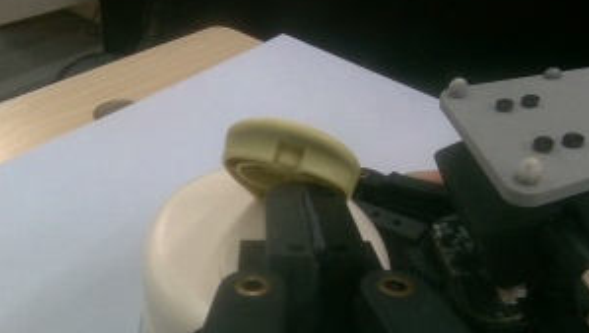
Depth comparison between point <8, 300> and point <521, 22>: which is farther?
point <521, 22>

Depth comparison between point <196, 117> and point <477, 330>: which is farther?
point <196, 117>

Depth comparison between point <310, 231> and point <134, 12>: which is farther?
point <134, 12>

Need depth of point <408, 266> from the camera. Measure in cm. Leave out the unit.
16.5

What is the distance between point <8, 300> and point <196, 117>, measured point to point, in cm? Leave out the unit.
21.1

